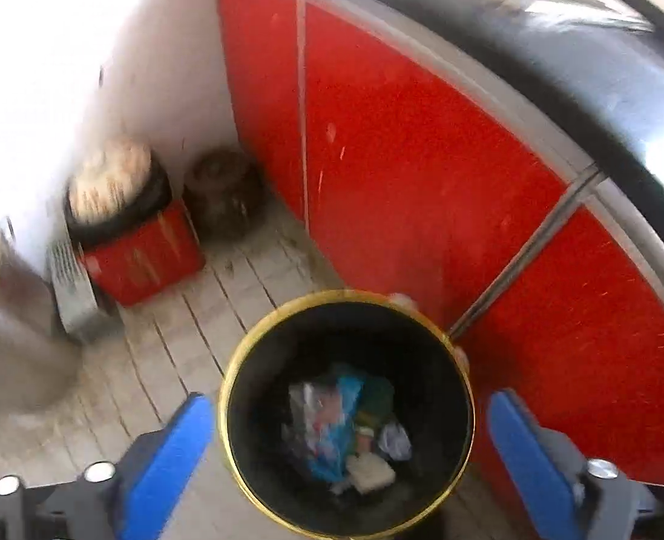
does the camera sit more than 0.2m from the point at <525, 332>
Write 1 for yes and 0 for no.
1
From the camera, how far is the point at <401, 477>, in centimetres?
~43.0cm
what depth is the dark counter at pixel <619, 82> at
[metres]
~0.175m
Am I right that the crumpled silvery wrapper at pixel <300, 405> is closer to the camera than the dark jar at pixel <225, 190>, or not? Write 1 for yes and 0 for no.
1
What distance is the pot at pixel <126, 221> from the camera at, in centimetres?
~68.7cm
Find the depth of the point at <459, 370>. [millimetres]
~345mm
